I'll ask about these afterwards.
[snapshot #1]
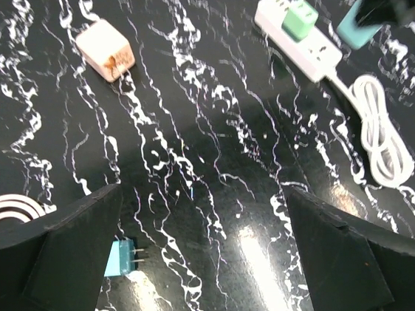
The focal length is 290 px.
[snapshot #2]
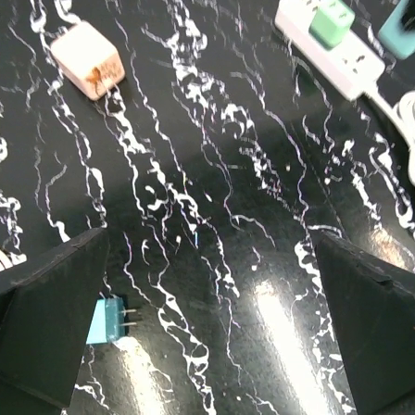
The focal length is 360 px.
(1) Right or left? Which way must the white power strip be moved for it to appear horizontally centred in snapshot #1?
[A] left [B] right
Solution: A
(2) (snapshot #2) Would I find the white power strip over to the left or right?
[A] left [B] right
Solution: B
